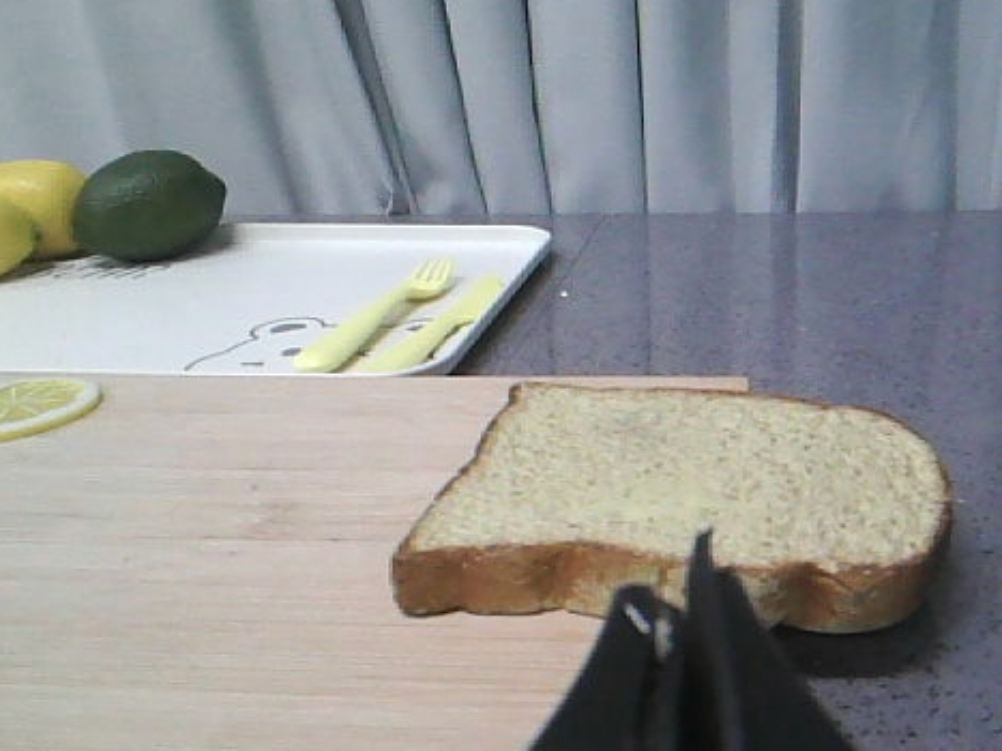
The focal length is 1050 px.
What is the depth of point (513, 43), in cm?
74.0
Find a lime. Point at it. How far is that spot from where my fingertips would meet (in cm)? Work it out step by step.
Where the fingertips would meet: pixel (687, 661), depth ~ 11.7 cm
Lime: pixel (149, 204), depth ~ 63.3 cm
Forward = object depth - fingertip depth = 63.3 - 11.7 = 51.6 cm
Right of the fingertips ~ -30.7 cm
Down from the fingertips ~ -13.1 cm
Total distance = sqrt(forward**2 + right**2 + down**2) = sqrt(51.6**2 + (-30.7)**2 + (-13.1)**2) = 61.5 cm
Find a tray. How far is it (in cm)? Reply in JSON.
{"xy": [230, 310], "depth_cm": 56.8}
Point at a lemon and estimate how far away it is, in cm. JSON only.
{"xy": [31, 406], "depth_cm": 40.2}
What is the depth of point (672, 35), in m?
0.702
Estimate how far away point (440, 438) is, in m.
0.373
